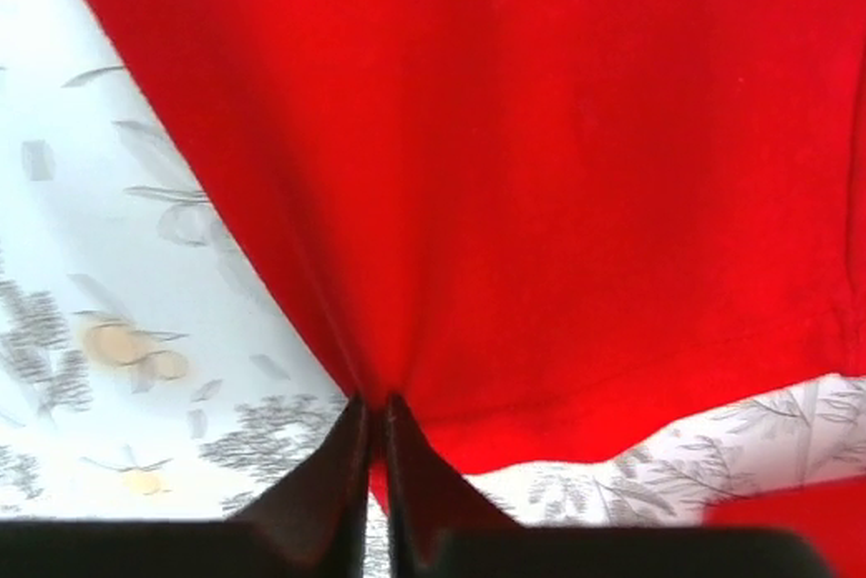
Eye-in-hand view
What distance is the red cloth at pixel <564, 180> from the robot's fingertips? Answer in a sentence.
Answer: The Euclidean distance from the gripper fingertips to the red cloth at pixel <564, 180> is 64 mm.
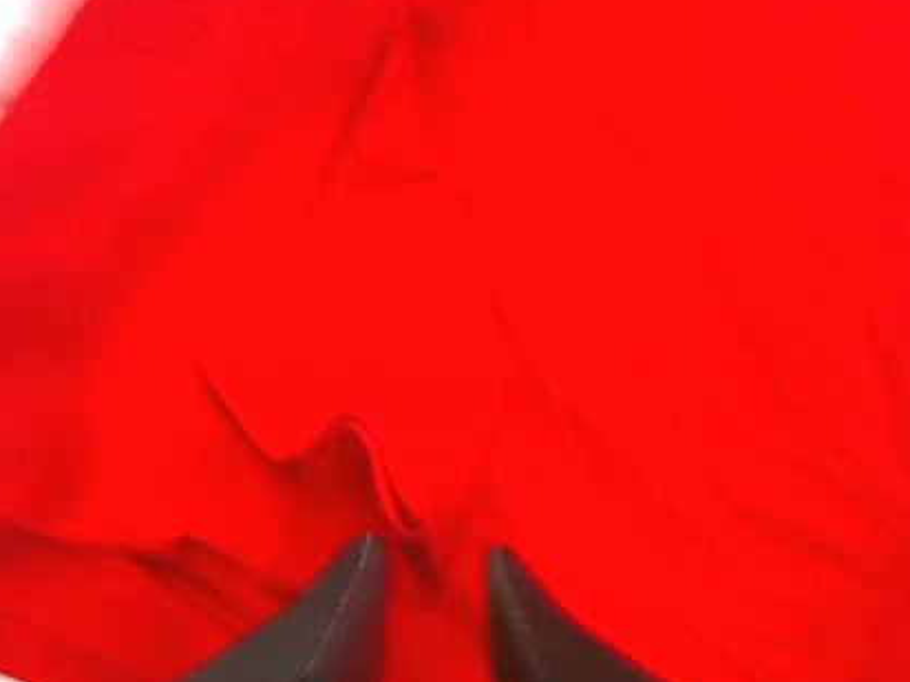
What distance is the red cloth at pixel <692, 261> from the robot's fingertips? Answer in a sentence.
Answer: The Euclidean distance from the gripper fingertips to the red cloth is 188 mm.
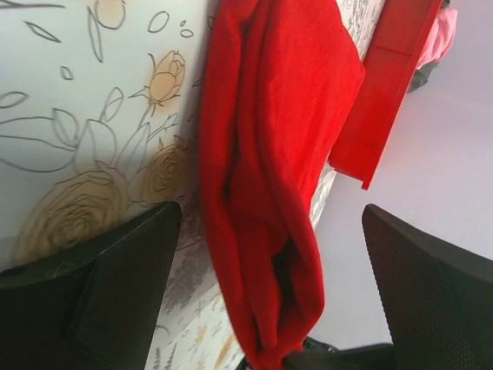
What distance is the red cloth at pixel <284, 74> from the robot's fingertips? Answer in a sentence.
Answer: The Euclidean distance from the gripper fingertips to the red cloth is 58 mm.
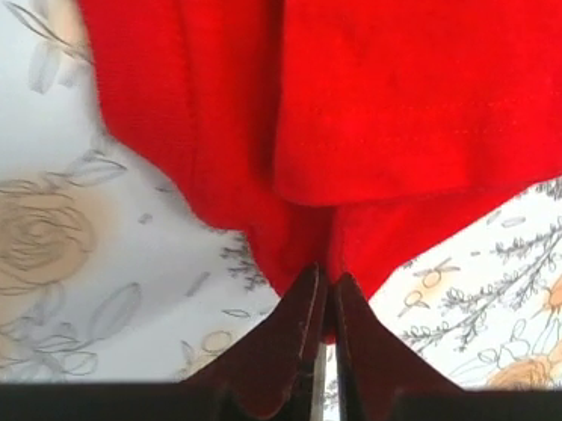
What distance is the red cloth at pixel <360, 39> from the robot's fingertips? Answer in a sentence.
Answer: The Euclidean distance from the gripper fingertips to the red cloth is 59 mm.
